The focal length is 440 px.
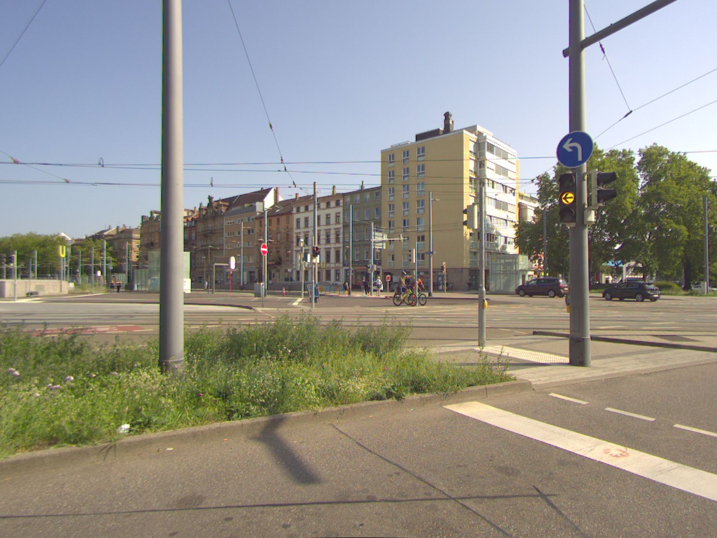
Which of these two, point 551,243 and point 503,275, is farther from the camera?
point 551,243

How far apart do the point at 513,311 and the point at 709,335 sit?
890cm

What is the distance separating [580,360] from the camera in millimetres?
7458

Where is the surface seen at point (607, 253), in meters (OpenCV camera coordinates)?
(39.20, -2.26, 69.11)

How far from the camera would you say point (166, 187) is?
5.54 meters

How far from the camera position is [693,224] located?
56.4 metres

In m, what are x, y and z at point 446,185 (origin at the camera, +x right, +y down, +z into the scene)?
(13.24, -12.11, 66.55)

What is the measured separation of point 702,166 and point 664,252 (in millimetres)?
21378

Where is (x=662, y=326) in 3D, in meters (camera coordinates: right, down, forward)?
(8.49, 1.53, 12.23)

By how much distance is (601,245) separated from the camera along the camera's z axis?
63365 millimetres

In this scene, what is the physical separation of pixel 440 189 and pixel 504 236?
14697 mm

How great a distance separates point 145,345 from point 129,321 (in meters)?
8.66

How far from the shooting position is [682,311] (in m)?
18.6

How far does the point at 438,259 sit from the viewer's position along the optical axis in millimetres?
67256

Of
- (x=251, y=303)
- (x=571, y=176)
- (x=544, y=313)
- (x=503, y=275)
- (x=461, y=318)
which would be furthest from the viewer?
(x=503, y=275)

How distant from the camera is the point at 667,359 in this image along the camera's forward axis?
302 inches

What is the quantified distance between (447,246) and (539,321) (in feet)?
174

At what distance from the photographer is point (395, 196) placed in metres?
72.9

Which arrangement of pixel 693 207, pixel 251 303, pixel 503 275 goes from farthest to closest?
pixel 693 207
pixel 503 275
pixel 251 303

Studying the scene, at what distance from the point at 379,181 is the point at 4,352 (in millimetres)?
71813

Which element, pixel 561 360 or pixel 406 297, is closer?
pixel 561 360

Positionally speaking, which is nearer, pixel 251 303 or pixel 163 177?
pixel 163 177

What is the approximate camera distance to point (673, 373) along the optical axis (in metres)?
6.72
